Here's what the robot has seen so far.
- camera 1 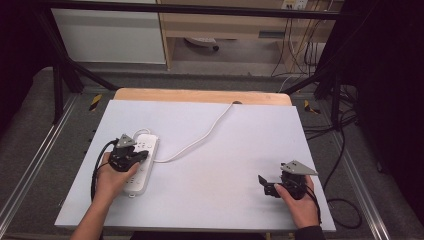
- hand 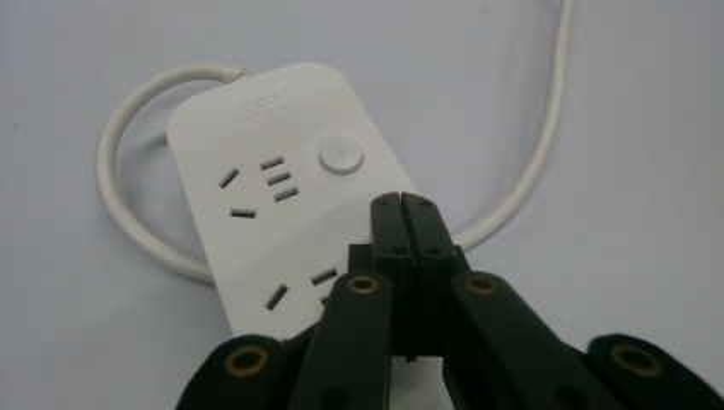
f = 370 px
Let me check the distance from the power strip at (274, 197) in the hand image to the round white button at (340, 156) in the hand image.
Approximately 25 mm
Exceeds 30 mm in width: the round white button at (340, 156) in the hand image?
No
